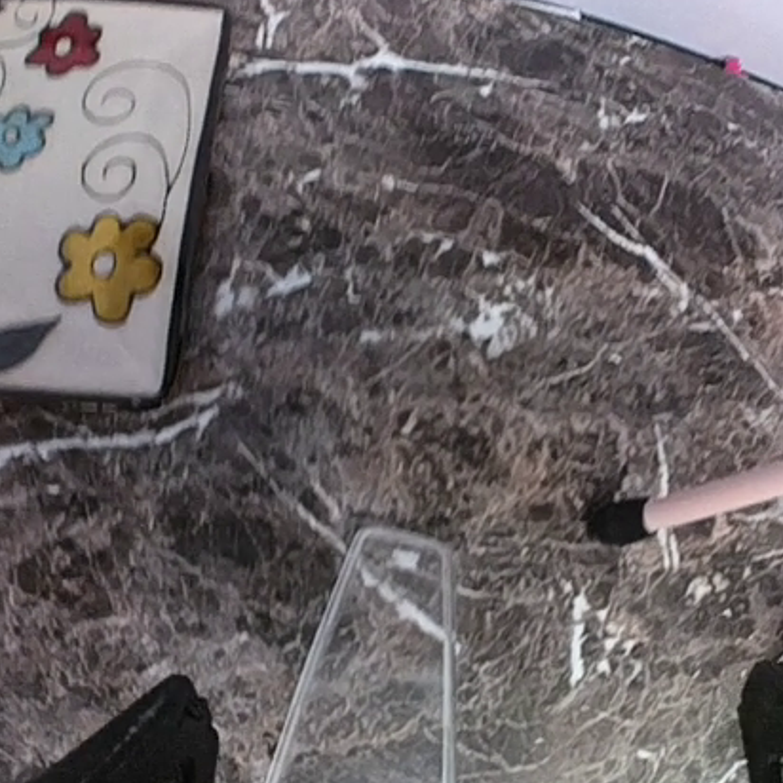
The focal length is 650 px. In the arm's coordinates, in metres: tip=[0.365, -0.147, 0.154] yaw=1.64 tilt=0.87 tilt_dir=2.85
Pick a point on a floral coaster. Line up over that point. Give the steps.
Floral coaster: at (46, 120)
Going straight down, the gripper lands at: (326, 657)
Error right in the picture ≈ -0.150 m
Error up in the picture ≈ 0.210 m
Picture right, in the arm's axes = (cos(yaw), sin(yaw)) = (cos(1.64), sin(1.64)) = (-0.069, 0.998)
Picture up, in the arm's axes = (-sin(yaw), cos(yaw)) = (-0.998, -0.069)
Move = error right × picture right + error up × picture up = -0.150 × (-0.069, 0.998) + 0.210 × (-0.998, -0.069) = (-0.199, -0.164) m
New position = tip + move = (0.365, -0.147) + (-0.199, -0.164) = (0.166, -0.311) m
Length of the move = √((-0.199)² + (-0.164)²) = 0.258 m
Lined up before moving (within 0.02 m)? 0.258 ≥ 0.02, so no
